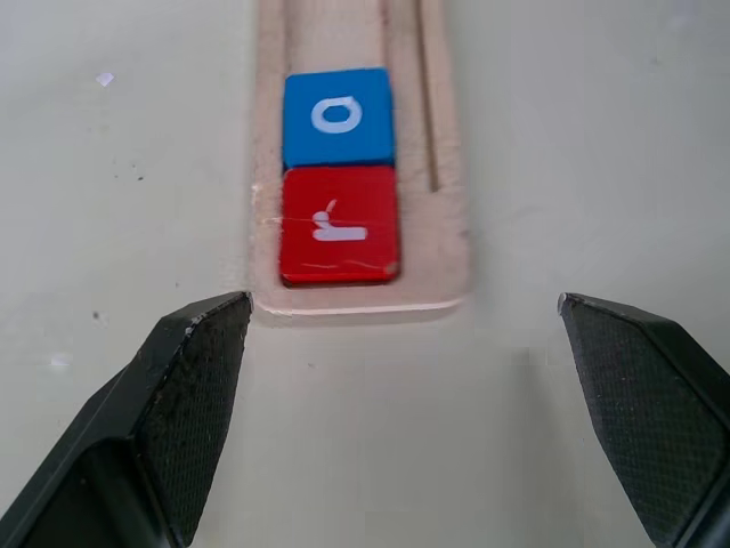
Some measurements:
The range from the camera to the spot at <234, 61> is 149 millimeters.
Out of the spot at <663, 472> and the spot at <407, 301>, closest to the camera is the spot at <663, 472>.
Measured point to point, the spot at <407, 301> and the spot at <118, 307> are 82 millimeters apart.
The distance between the camera and the spot at <331, 376> comes out to 118 millimeters.
The distance between the lens and the spot at <291, 71> is 145 millimeters.
The spot at <187, 418> and the spot at <118, 307> differ in depth, and the closer of them is the spot at <187, 418>.
